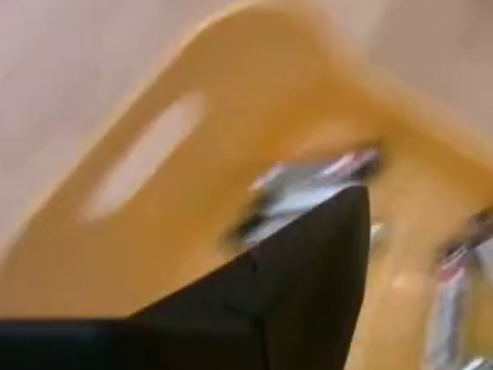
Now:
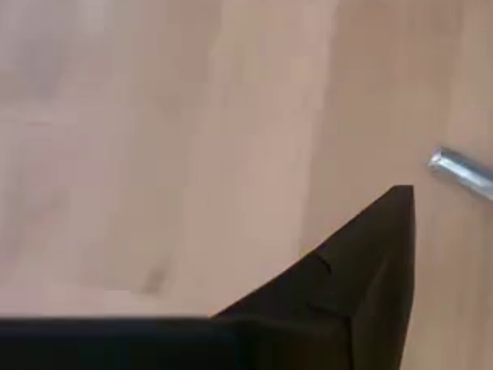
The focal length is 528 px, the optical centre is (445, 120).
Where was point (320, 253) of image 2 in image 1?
on the gripper
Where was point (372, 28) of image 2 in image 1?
out of view
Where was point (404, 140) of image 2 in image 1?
out of view
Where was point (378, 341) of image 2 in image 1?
on the gripper
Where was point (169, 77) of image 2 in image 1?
out of view
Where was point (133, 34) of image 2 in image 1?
out of view
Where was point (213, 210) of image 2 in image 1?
out of view
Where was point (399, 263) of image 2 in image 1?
on the gripper
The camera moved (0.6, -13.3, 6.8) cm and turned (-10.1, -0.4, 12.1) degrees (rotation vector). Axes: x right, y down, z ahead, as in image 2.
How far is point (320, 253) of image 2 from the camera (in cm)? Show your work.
Same point in image 1: it moves with the camera, so can't triangulate
Depth ≈ 7.4 cm
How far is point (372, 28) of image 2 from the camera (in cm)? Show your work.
Same point in image 1: out of view, so can't triangulate
Depth ≈ 19.5 cm
